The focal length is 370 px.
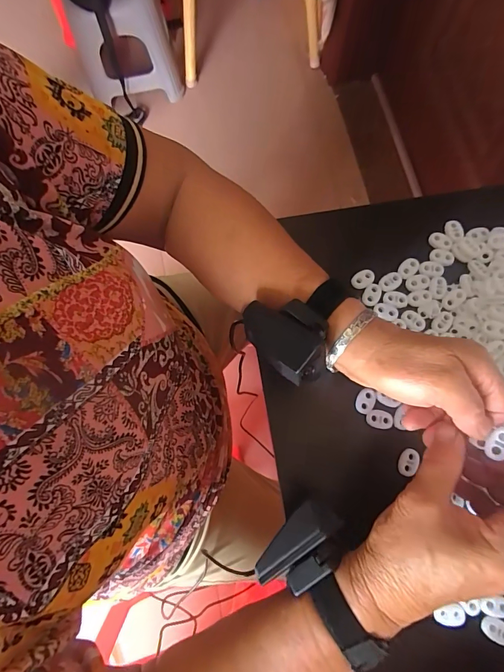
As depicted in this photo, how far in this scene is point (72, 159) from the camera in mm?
237

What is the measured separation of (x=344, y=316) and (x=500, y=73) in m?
0.932

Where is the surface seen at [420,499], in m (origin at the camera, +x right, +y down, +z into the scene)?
(0.106, 0.102, 0.230)

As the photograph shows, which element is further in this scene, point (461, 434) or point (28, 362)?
point (461, 434)

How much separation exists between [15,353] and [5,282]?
1.57 inches

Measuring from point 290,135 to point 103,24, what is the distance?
90.7 cm

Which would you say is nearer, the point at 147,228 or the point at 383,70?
the point at 147,228

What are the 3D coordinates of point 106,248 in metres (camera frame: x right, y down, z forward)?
(-0.111, -0.066, 0.280)

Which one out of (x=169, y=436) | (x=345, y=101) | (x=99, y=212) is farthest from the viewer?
(x=345, y=101)

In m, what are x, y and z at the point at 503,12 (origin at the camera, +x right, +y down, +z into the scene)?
(0.508, -0.653, 0.739)

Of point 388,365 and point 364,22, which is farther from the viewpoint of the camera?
point 364,22

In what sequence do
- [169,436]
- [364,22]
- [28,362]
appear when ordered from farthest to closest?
[364,22]
[169,436]
[28,362]

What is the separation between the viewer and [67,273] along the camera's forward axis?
0.228 meters

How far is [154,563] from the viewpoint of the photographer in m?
0.366

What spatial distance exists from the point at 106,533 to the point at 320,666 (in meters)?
0.159

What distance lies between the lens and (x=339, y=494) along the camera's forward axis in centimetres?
30.9

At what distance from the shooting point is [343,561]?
0.811 feet

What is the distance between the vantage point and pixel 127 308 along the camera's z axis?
0.266 m

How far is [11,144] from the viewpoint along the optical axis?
20.0 centimetres

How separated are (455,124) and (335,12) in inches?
20.05

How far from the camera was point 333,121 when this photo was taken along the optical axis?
1.477m

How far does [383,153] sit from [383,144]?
0.035 m

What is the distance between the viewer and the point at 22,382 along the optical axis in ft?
0.676
